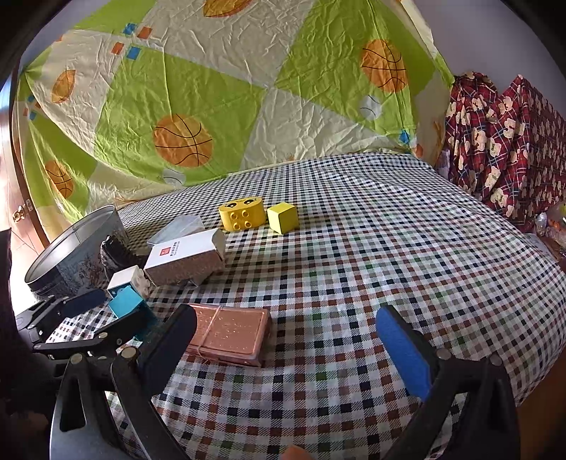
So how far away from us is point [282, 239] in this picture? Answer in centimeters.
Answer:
Point [282, 239] appears at a camera distance of 25.9 cm.
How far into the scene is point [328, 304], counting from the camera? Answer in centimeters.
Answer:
The estimated depth of point [328, 304] from the camera is 16.9 cm.
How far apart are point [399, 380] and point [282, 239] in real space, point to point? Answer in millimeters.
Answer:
distance from point [399, 380] to point [282, 239] is roughly 196 mm
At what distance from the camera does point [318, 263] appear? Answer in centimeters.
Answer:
Seen from the camera, point [318, 263] lies at a depth of 21.3 cm.
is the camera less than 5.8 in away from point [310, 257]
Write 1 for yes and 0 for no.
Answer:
0
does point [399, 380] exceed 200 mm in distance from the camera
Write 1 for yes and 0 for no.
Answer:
0
